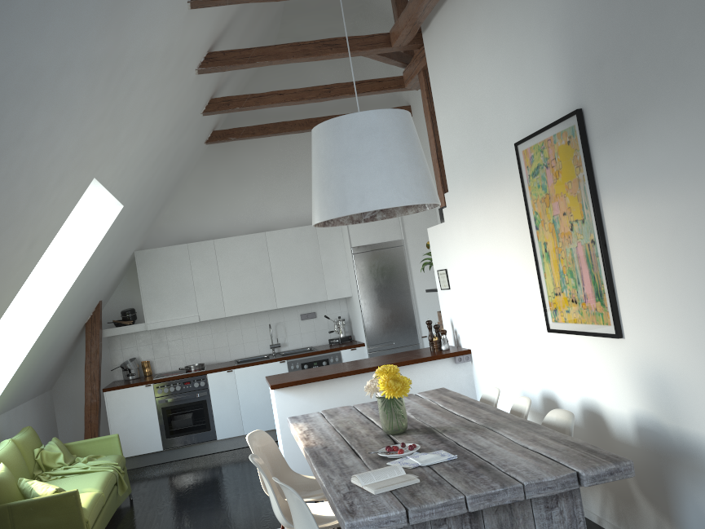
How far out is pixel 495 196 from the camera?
5004 millimetres

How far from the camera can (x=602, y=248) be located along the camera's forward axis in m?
3.70

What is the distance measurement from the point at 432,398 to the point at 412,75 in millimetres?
3070

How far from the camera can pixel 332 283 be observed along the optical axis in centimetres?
849

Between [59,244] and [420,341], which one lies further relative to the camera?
[420,341]

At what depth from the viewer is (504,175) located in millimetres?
4803

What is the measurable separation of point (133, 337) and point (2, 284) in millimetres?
4372

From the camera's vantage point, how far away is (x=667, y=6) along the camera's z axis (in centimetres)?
297

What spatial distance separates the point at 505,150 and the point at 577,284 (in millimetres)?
1133

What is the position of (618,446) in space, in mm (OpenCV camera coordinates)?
(1418, 971, 3909)

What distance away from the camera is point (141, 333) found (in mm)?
8521

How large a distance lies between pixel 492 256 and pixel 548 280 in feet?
2.98

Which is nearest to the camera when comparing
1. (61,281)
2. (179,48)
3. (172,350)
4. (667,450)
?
(667,450)

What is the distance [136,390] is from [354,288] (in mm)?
2670

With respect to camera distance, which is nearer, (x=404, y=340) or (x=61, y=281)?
(x=61, y=281)

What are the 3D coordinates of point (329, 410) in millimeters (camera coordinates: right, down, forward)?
(-156, 994, 4921)

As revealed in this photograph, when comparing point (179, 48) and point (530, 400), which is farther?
point (179, 48)

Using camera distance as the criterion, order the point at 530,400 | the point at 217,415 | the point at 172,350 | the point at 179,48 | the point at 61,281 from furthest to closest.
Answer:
the point at 172,350 → the point at 217,415 → the point at 61,281 → the point at 179,48 → the point at 530,400

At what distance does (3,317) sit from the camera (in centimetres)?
596

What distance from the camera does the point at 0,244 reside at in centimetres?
379

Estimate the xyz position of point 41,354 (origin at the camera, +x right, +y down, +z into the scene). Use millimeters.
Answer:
(-2862, 832, 6549)

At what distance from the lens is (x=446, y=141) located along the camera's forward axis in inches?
229

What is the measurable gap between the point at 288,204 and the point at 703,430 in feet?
20.8
